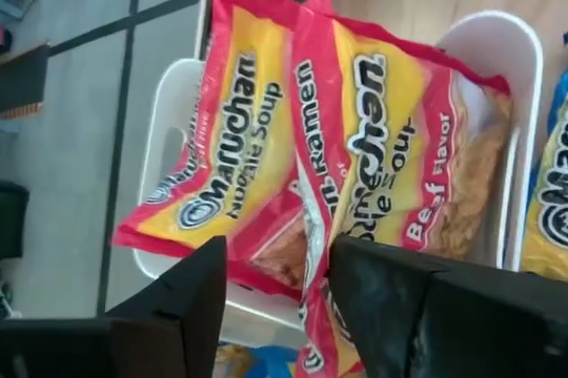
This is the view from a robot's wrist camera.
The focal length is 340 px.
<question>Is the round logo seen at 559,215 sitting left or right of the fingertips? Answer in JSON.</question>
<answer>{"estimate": "right"}</answer>
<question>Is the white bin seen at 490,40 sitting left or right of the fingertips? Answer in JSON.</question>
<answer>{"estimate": "right"}</answer>
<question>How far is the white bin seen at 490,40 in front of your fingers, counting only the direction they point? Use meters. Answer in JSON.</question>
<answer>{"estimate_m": 0.047}</answer>
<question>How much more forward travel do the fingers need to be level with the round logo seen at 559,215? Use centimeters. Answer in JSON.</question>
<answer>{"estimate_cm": 3.7}</answer>
